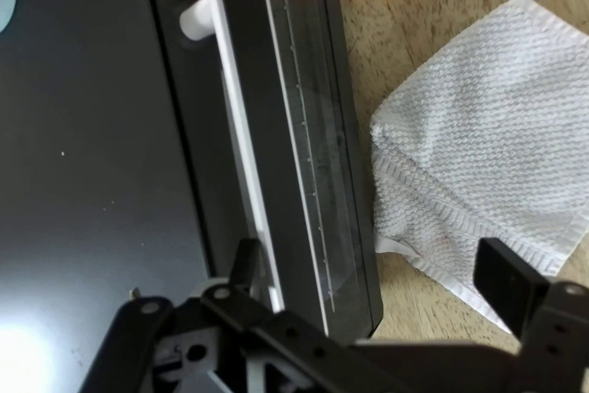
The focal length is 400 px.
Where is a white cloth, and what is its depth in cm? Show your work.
Position in the image: (506, 129)
Opposite edges: (421, 66), (583, 234)
Span in pixels = √((583 − 421)² + (234 − 66)²) = 233 px
Physical span ≈ 16.0 cm
Depth = focal length × physical span / span in pixels = 400 × 16.0 / 233 = 27.5 cm
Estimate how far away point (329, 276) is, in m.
0.272
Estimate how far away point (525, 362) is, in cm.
7.8
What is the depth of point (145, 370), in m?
0.085
